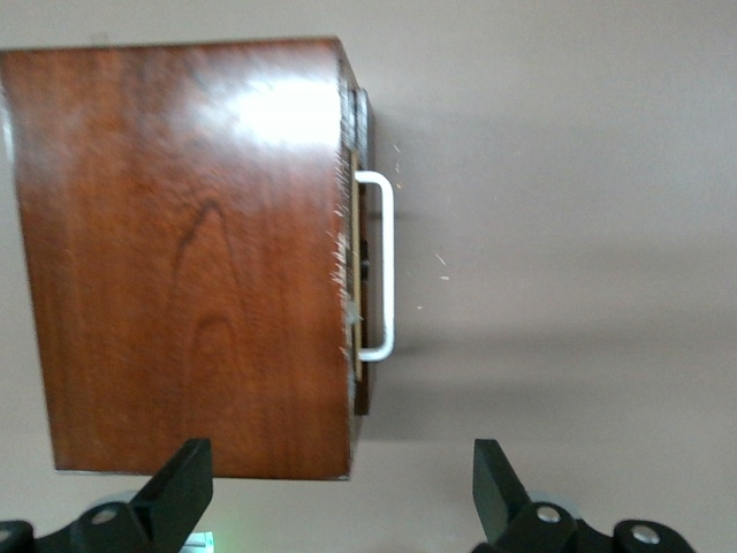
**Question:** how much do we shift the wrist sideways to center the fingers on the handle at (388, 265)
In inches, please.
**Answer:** That's 1.0in right.

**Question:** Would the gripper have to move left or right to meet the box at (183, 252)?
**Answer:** Left, as far as I can tell.

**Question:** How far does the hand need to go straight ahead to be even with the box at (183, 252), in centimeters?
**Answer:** Approximately 18.6cm.

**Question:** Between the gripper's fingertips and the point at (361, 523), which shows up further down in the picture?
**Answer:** The point at (361, 523) is further down in the picture.

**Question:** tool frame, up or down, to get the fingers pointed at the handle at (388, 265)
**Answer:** It's up.

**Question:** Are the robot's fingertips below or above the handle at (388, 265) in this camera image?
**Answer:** The robot's fingertips appear below the handle at (388, 265) in the camera image.

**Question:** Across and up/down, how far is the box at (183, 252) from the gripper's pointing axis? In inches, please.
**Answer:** Shift 5.3in left and 2.7in up.

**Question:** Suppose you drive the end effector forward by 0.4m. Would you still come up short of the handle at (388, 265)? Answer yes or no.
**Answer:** No

